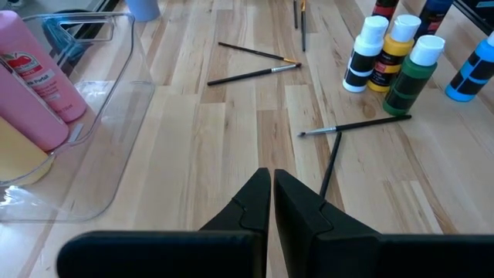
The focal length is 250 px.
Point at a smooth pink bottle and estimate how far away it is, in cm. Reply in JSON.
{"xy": [26, 112], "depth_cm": 27.9}
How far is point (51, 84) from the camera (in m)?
0.308
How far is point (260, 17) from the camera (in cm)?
50.9
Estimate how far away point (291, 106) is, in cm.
35.2
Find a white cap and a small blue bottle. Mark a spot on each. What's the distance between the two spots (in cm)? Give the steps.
White cap: at (429, 46), depth ≈ 25.8 cm
Small blue bottle: at (475, 72), depth ≈ 30.6 cm
Offset in the image plane ≈ 9.4 cm
Depth offset = 30.6 − 25.8 = 4.8 cm
Distance = √(offset in the image plane² + depth offset²) = √(9.4² + 4.8²) = 10.6 cm
